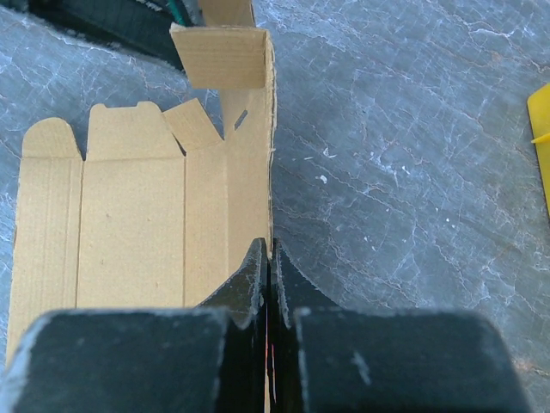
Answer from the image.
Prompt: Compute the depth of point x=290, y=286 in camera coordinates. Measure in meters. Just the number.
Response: 0.093

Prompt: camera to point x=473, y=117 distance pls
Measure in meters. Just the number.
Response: 0.317

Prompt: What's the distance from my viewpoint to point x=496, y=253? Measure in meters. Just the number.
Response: 0.296

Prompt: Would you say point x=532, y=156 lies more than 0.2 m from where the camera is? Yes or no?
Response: yes

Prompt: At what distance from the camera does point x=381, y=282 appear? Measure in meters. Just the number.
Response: 0.288

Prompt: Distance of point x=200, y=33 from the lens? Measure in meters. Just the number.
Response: 0.141

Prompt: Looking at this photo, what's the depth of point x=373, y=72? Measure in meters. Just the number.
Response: 0.320

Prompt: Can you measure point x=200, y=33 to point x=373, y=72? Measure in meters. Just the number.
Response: 0.226

